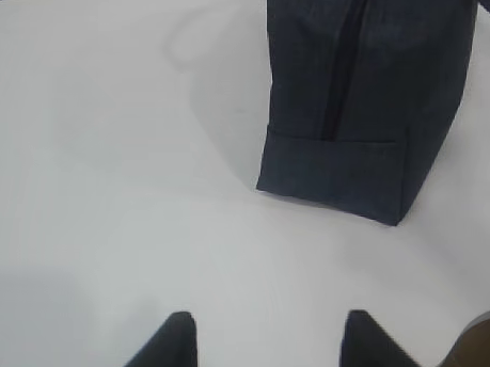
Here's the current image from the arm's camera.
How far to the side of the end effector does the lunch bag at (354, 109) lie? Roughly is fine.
right: 6 centimeters
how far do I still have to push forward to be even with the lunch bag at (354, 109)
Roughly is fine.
26 centimeters
